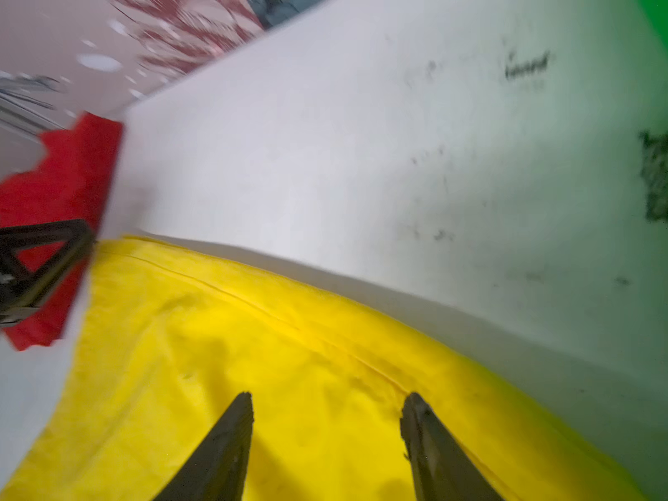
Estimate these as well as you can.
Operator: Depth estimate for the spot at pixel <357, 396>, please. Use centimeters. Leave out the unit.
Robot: 17.3
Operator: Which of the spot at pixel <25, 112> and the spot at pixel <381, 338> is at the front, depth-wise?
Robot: spot at pixel <381, 338>
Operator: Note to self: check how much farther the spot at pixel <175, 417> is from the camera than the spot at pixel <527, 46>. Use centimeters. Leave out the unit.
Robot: 5.4
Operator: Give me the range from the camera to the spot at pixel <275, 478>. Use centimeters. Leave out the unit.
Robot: 17.9
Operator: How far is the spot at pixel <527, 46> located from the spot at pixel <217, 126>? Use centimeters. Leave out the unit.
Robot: 29.7
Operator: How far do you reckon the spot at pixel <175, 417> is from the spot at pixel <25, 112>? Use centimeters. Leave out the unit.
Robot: 67.7
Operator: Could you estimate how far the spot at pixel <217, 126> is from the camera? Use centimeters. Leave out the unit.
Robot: 32.3
